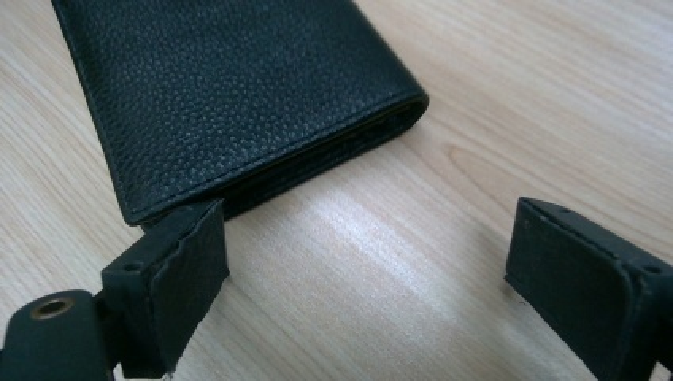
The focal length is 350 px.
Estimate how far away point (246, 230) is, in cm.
10.6
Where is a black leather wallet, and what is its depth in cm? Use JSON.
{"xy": [243, 91], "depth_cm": 10.7}
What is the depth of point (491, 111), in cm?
12.2
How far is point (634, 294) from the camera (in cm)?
5.6
